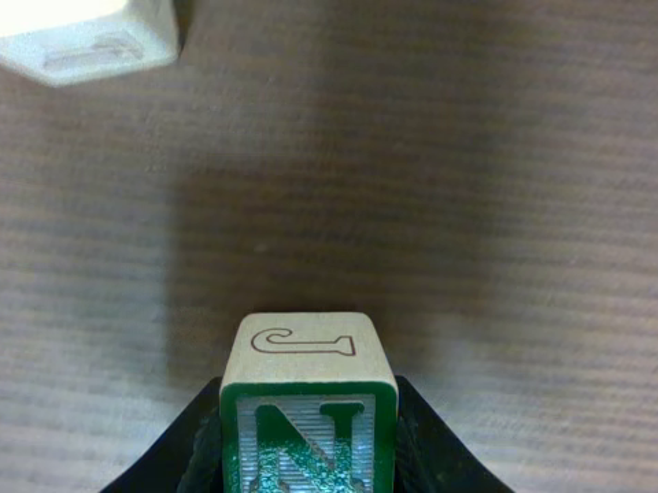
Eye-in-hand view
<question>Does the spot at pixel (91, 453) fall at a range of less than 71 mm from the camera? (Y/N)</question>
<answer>N</answer>
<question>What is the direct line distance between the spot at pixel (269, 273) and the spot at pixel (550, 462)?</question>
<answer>85 mm</answer>
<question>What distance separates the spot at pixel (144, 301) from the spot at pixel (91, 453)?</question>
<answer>41 mm</answer>
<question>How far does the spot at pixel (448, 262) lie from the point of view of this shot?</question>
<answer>105 mm</answer>
